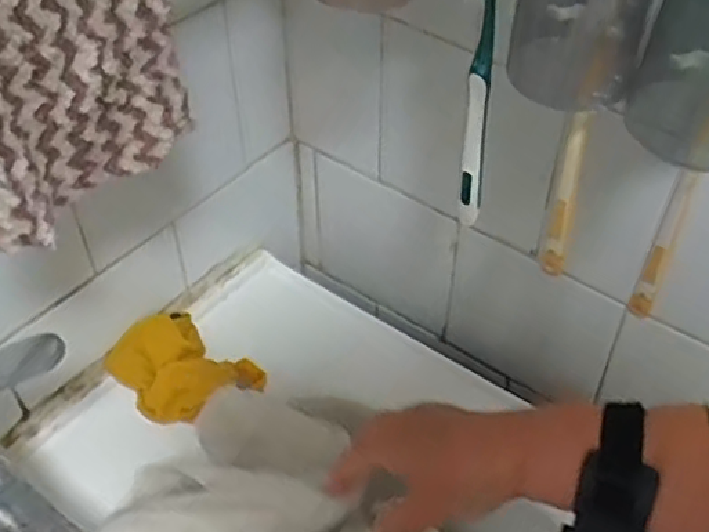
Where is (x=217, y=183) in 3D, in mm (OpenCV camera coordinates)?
(-110, -69, 664)

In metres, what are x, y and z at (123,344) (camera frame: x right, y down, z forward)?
(-0.180, 0.063, 0.657)

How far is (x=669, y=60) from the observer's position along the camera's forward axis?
1.096ft

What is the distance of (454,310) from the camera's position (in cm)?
71.6

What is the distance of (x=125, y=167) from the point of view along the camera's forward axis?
425mm

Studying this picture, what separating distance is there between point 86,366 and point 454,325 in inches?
12.36

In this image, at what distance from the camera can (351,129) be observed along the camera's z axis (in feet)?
2.203

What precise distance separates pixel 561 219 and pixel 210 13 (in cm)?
31.0

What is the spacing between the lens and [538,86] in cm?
35.4

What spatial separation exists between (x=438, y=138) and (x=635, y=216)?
16.8cm

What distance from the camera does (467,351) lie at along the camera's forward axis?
75.0 centimetres

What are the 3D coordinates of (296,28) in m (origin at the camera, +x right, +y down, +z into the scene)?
(-0.045, -0.192, 0.640)

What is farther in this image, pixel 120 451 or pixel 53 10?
pixel 120 451

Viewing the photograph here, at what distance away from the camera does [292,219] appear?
788 millimetres

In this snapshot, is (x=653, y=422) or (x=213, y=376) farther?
(x=213, y=376)

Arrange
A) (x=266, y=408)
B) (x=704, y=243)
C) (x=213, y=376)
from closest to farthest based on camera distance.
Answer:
(x=704, y=243)
(x=266, y=408)
(x=213, y=376)

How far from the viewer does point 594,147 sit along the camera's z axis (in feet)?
1.828

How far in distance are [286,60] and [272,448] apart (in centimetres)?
31.9

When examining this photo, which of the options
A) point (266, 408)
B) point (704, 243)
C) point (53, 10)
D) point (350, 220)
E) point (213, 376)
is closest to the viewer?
point (53, 10)

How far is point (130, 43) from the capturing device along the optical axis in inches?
15.16

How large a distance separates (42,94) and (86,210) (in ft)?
0.682

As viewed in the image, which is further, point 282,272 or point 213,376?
point 282,272

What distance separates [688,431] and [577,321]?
0.887ft
